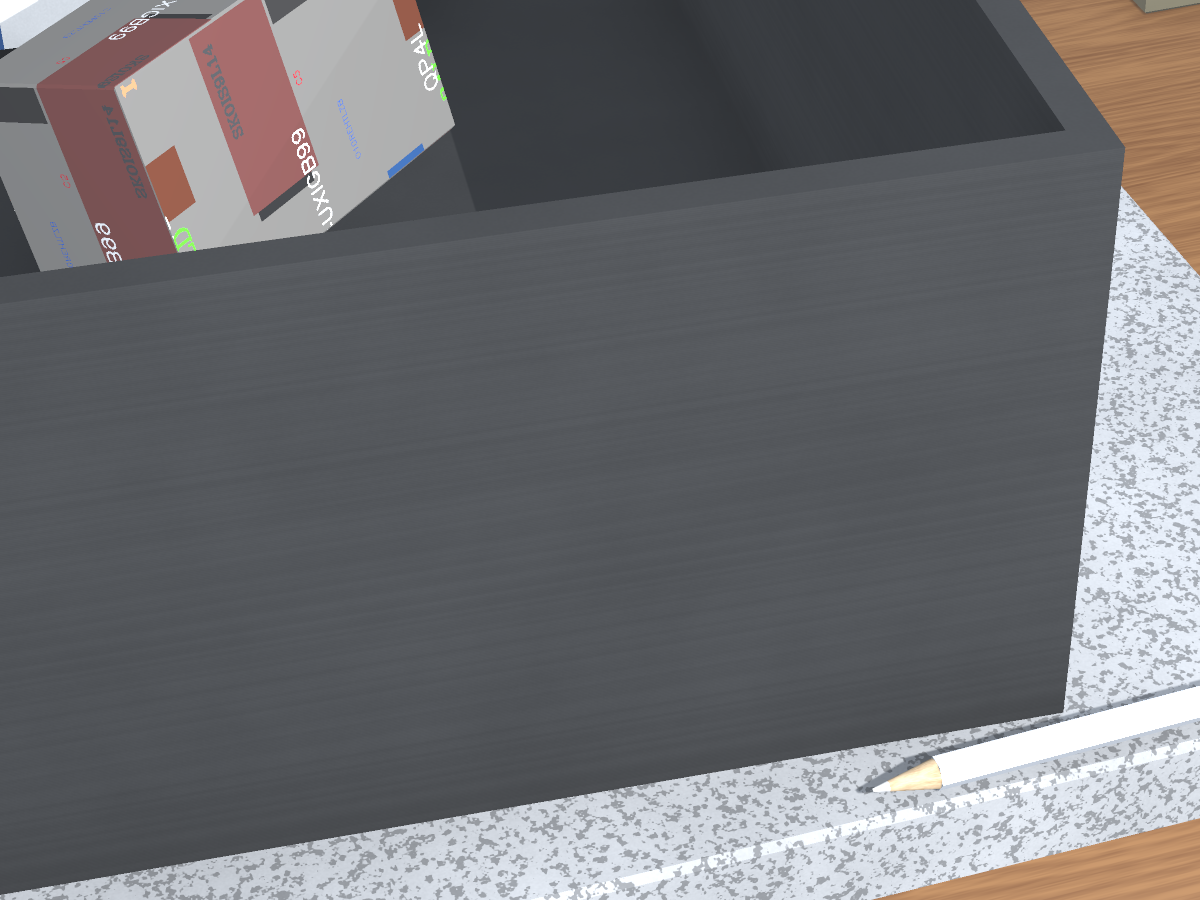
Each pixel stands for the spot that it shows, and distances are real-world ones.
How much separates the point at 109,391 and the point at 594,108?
1.293ft

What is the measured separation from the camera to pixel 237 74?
2.406ft

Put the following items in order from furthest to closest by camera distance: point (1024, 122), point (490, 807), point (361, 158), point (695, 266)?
point (361, 158) → point (490, 807) → point (1024, 122) → point (695, 266)

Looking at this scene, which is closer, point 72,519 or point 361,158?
point 72,519

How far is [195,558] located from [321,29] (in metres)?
0.236

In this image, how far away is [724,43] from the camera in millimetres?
900

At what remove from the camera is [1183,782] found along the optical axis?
662 millimetres

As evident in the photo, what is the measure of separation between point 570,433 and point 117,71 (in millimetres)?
207

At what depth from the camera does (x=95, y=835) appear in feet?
2.037

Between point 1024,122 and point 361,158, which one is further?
point 361,158

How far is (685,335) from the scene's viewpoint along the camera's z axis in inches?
22.32

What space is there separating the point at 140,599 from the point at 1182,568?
0.294m

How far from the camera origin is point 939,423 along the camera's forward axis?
0.597m

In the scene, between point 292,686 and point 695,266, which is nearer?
point 695,266

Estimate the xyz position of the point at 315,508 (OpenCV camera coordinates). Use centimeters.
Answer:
(-6.4, 1.3, 57.5)

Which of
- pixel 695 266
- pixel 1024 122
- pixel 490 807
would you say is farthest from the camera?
pixel 490 807

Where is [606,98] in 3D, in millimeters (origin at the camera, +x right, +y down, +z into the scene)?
(2, -125, 915)

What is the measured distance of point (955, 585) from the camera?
630 mm

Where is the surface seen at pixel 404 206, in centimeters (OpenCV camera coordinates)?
(-6.6, -8.2, 86.2)

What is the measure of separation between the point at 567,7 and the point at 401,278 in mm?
447

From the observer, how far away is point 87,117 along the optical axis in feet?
2.329

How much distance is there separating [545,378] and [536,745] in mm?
111

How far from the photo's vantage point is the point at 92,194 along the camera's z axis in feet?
2.390
